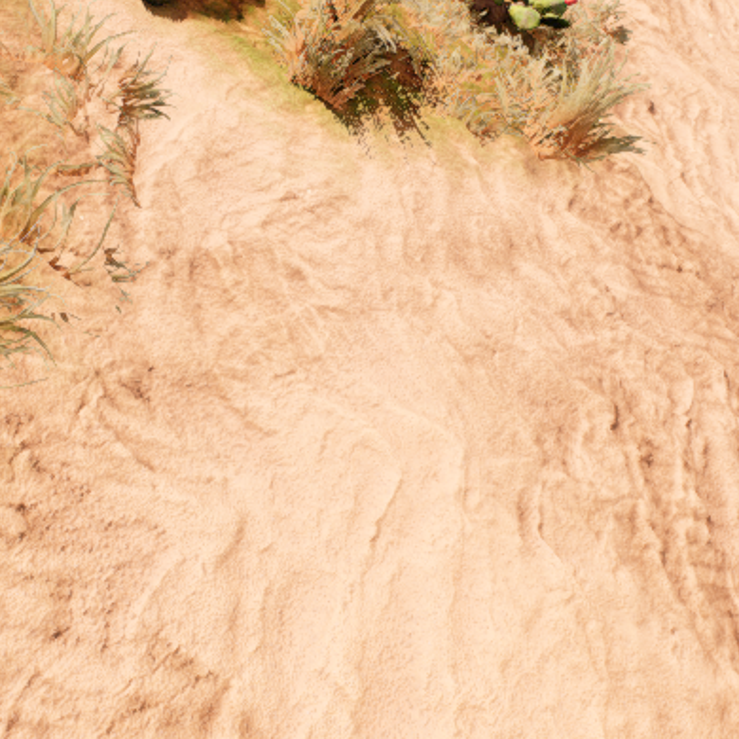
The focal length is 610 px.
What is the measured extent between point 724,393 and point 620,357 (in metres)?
0.51

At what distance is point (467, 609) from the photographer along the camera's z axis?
1.68 metres

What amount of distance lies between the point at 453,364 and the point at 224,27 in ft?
4.52

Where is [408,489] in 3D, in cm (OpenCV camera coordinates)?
(9, 30, 170)

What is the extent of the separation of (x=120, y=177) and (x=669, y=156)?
2786 millimetres

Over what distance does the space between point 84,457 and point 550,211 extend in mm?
1992

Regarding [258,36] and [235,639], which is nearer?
[235,639]

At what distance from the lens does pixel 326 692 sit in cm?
140

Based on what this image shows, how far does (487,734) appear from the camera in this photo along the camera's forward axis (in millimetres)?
1594

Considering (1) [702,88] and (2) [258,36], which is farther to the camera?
(1) [702,88]

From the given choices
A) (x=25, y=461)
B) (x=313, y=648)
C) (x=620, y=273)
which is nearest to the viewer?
(x=25, y=461)

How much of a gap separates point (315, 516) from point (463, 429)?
0.55 m

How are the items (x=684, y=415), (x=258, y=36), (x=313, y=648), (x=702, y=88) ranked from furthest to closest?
(x=702, y=88)
(x=684, y=415)
(x=258, y=36)
(x=313, y=648)

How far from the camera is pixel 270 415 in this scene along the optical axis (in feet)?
5.04

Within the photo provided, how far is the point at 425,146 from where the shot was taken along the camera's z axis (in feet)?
7.29

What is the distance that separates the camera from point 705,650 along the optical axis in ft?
6.77

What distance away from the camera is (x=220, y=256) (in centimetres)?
161

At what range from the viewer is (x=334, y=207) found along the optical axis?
1.89 meters

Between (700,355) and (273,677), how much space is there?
2.04 m

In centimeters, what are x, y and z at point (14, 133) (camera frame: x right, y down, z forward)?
(-93, -61, 140)

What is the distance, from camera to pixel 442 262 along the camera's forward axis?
2.07 metres

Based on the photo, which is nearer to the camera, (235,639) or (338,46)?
(235,639)

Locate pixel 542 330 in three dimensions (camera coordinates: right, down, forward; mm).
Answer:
(577, -153, 2190)
